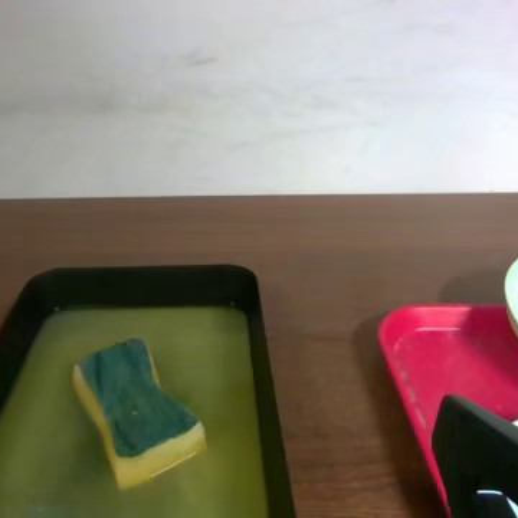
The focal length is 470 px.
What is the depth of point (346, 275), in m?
0.447
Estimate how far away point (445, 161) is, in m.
0.590
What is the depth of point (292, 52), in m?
0.530
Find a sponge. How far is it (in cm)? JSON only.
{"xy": [135, 410], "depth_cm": 27.6}
